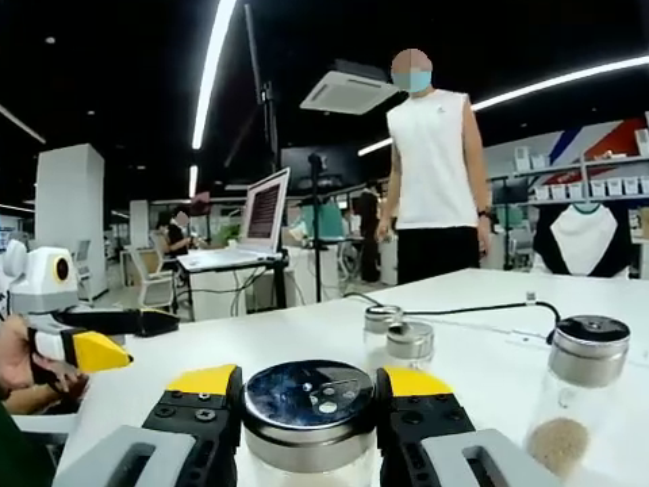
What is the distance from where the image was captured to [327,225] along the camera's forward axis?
79.95 inches

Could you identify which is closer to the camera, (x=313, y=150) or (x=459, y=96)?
(x=459, y=96)

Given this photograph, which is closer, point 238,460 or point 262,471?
point 262,471

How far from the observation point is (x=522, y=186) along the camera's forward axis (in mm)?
3083

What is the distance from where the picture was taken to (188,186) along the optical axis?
197.90 inches

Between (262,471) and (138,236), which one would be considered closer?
(262,471)

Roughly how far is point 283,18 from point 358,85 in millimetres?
1200

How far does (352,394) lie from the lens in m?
0.10

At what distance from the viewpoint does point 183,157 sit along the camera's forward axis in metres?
4.89

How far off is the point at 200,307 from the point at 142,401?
1807mm

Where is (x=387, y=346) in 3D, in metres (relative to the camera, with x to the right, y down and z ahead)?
(0.059, 0.095, 0.248)

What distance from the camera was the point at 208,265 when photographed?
2.233 ft

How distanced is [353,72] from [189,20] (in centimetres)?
168.7

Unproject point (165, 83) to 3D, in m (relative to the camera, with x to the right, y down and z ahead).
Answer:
(-1.806, -1.854, 2.537)

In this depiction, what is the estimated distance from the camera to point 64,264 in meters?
0.21

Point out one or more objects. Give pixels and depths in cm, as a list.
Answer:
- seasoning bottle (310, 457): 7.6 cm

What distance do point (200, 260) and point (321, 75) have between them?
2823 millimetres

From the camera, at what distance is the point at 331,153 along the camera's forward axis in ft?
7.08
